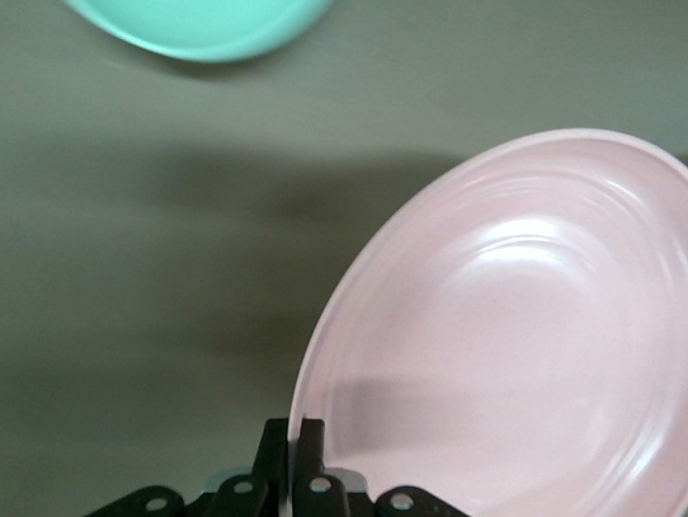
<question>How far is pixel [317, 294] away from the pink plate near [547, 358], in centimetres? Number only.</question>
<answer>15.0</answer>
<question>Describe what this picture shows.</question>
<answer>A black gripper grasps the edge of a shiny pale pink plate above a grey-green surface, with part of a round turquoise dish visible at the top.</answer>
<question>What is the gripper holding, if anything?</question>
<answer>The rim of a pink plate</answer>
<question>Does the camera see pixel [276, 50] at a greater distance than pixel [416, 400]? (Y/N)</question>
<answer>Y.</answer>
<question>Find the distance between pixel [317, 294] and the camera. [centimetres] Number only.</question>
<answer>31.1</answer>
<question>depth of the pink plate near [547, 358]
[centimetres] Number only.</question>
<answer>20.0</answer>
